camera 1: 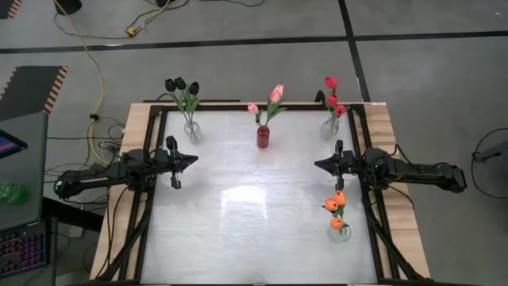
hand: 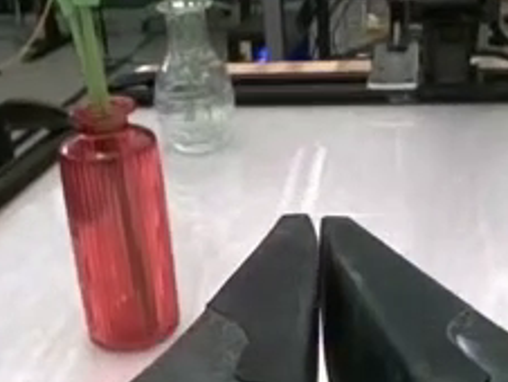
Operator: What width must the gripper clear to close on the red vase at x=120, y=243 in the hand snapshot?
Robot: 5.2 cm
